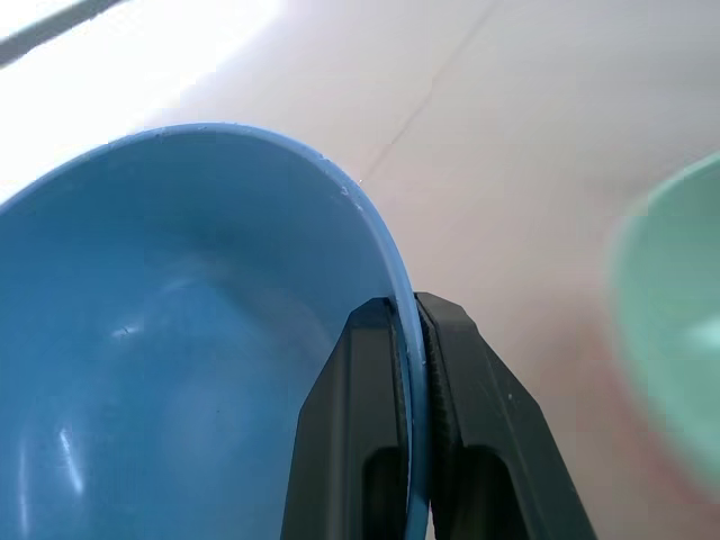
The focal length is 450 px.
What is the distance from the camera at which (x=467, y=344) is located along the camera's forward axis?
71mm

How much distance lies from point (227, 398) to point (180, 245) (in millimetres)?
53

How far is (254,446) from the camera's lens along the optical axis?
0.406 ft

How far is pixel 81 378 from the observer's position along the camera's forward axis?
14.6 cm

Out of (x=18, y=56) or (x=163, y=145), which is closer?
(x=163, y=145)

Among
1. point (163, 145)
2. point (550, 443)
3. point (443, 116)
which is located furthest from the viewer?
point (443, 116)

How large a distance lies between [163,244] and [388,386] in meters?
0.110

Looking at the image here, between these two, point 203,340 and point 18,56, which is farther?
point 18,56

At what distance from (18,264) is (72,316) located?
2.2 cm

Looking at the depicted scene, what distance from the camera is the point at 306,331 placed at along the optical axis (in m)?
0.130

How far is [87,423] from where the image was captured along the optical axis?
0.466 ft

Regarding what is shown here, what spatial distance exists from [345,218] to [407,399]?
43 mm

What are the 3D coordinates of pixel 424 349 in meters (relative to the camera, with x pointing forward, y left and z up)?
(0.075, -0.011, -0.013)

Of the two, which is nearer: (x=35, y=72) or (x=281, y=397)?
(x=281, y=397)

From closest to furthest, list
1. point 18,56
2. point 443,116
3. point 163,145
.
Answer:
point 163,145 < point 443,116 < point 18,56

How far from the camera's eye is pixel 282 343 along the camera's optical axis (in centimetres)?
13.2

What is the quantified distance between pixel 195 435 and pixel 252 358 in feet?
0.094

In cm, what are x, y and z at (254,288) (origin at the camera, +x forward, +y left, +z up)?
(14.1, 3.3, -0.5)

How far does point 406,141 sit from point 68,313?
272mm

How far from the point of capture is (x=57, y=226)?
0.136 metres

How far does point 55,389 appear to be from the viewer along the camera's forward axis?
14.3 centimetres

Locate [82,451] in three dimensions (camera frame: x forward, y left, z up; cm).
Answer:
(13.9, 8.8, -5.7)

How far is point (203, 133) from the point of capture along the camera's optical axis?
0.389 feet
